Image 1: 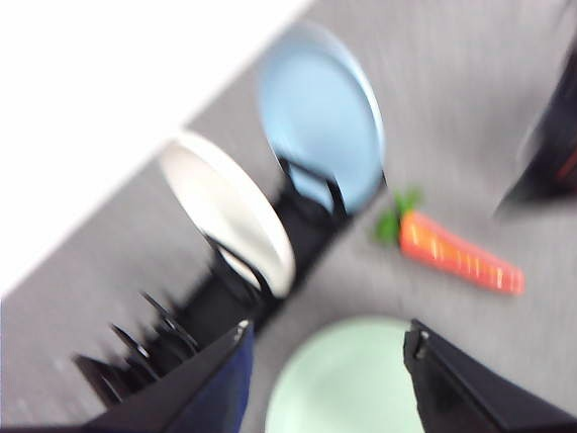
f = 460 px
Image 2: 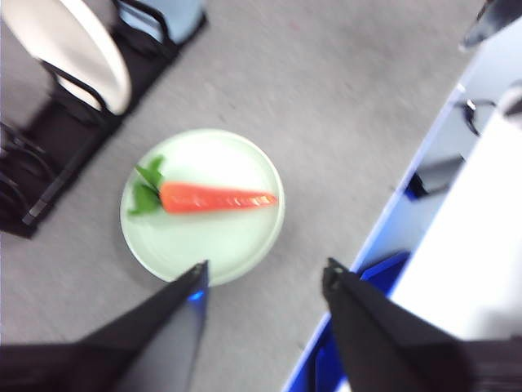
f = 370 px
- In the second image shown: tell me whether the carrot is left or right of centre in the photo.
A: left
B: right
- A: left
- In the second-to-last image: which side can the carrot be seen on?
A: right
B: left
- A: right
